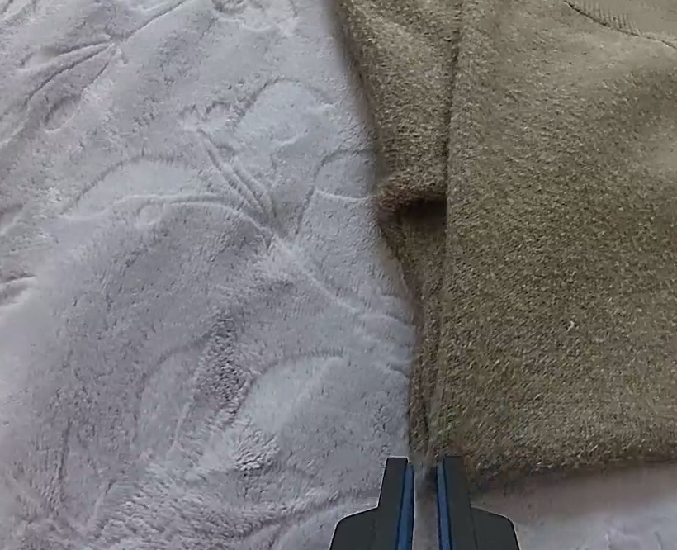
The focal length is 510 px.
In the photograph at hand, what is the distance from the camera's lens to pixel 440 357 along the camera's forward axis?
0.414ft

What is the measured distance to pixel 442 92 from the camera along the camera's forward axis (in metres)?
0.164

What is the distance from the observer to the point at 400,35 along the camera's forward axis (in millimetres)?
169

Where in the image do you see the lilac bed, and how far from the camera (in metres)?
(50, 233), 0.128 metres

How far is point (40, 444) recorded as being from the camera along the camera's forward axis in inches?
4.23

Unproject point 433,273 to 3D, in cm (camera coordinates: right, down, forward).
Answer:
(2.7, 0.0, 14.2)

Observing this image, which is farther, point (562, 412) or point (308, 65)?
point (308, 65)

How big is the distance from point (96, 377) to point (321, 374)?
0.060m

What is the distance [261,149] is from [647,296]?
13.2 cm

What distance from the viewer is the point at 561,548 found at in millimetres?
120

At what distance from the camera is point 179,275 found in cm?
13.2

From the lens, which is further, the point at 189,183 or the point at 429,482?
the point at 189,183

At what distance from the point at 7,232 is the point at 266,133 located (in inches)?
3.32

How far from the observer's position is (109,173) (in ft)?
0.450

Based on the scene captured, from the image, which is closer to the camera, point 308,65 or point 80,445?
point 80,445

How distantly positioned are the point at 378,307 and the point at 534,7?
0.481ft

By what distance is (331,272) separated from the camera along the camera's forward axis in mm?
142

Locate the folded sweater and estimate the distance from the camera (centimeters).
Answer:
(654,224), 15.1 centimeters

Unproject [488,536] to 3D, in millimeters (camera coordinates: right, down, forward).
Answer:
(27, 48, 82)
